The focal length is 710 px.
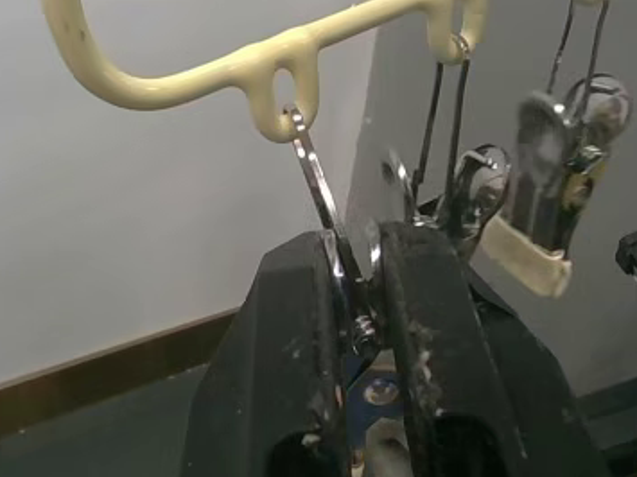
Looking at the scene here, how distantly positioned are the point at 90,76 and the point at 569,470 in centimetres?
8.9

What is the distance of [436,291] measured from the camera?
0.081 metres

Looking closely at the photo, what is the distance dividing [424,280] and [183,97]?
0.194ft

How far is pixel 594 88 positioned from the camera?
7.32 inches

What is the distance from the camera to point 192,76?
0.119 meters

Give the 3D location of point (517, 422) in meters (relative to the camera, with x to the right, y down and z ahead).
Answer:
(0.019, 0.017, 0.067)

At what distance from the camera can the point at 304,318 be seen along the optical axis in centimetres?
8.0

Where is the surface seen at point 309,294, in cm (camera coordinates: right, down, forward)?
(-0.1, 0.7, 8.4)

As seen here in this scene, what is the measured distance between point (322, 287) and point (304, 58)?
0.049 meters

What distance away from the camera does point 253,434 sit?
66 mm

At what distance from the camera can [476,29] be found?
0.150m

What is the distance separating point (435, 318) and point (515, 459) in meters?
0.018

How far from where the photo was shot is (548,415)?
0.068 metres

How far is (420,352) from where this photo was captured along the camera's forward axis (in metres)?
0.072
